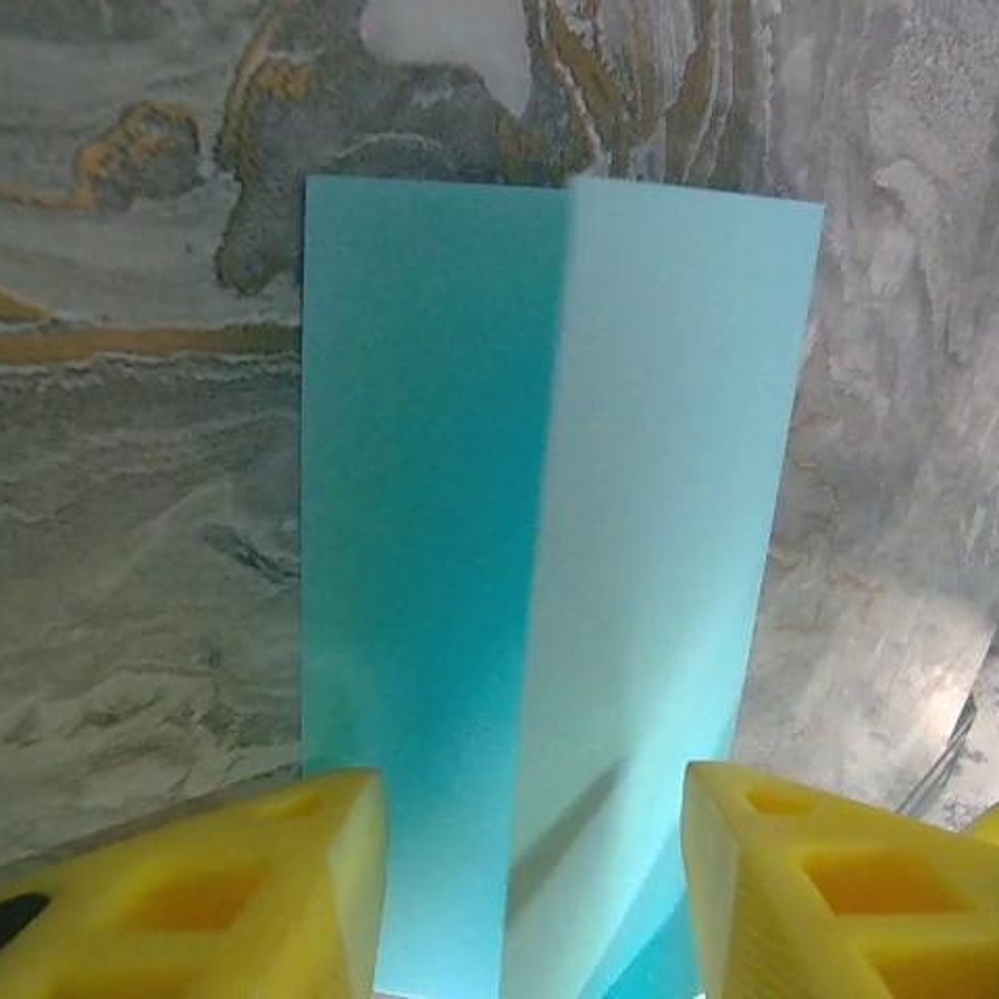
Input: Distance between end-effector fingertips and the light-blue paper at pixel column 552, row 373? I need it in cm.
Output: 5.1 centimetres
